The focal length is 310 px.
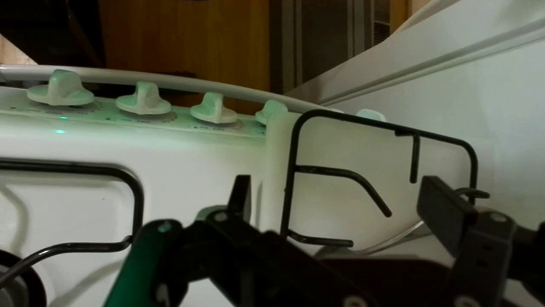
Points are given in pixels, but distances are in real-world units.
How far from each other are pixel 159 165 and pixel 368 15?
1.384 meters

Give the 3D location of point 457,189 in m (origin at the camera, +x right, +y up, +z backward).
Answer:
(0.191, -0.036, -0.326)

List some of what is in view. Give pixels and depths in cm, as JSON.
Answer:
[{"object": "spoon handle", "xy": [389, 242], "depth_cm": 32.1}]

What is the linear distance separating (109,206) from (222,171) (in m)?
0.098

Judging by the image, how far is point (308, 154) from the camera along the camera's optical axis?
28.9cm

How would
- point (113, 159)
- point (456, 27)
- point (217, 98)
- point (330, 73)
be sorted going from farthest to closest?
point (330, 73), point (456, 27), point (217, 98), point (113, 159)

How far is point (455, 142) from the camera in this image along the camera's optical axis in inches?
13.50

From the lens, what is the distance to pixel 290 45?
1.253 m

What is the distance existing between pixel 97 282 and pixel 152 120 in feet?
0.471

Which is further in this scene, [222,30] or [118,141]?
[222,30]

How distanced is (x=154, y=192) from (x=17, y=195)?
0.100m

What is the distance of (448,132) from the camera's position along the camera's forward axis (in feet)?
1.443

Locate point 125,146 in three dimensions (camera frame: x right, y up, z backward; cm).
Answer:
(-11.9, 0.6, -25.0)

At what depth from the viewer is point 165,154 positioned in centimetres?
26.2

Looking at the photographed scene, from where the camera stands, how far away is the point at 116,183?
25.9cm

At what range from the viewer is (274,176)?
0.285 m

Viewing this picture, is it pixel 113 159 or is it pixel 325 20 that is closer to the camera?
pixel 113 159

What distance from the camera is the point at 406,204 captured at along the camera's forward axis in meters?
0.329
